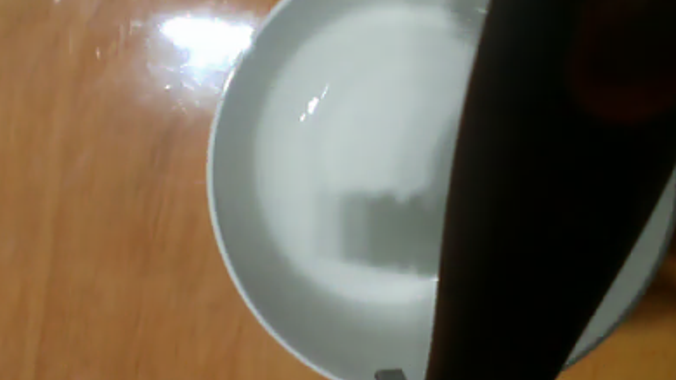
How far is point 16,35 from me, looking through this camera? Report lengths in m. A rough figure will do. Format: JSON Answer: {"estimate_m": 0.37}
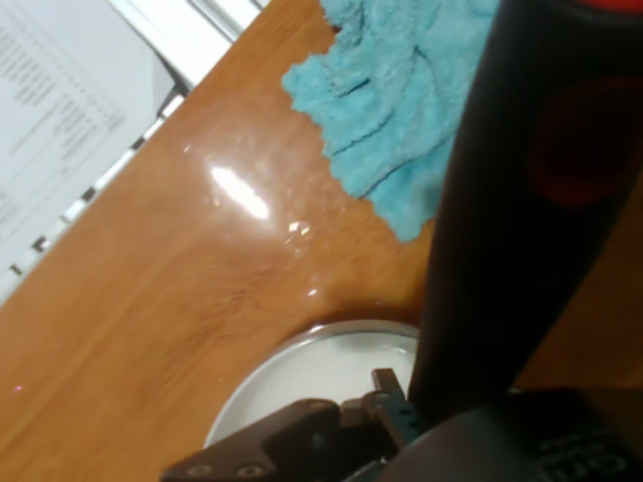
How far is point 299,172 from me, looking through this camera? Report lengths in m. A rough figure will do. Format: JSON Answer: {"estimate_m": 0.38}
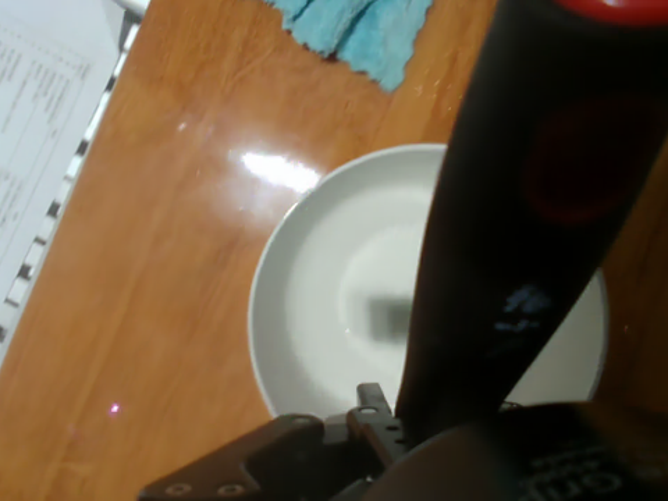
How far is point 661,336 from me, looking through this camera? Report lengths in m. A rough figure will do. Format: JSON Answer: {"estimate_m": 0.40}
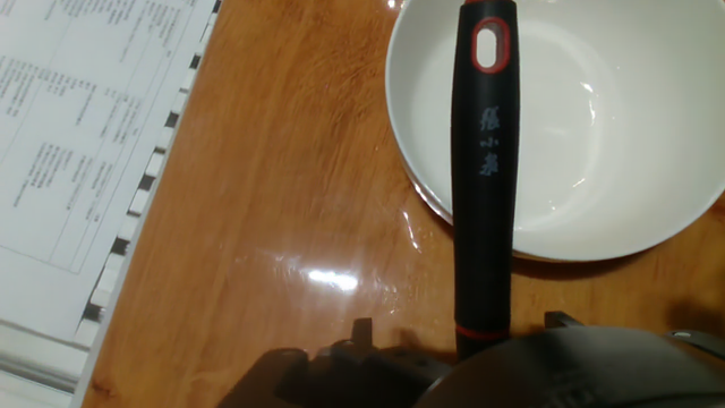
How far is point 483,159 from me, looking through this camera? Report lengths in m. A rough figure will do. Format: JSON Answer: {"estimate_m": 0.19}
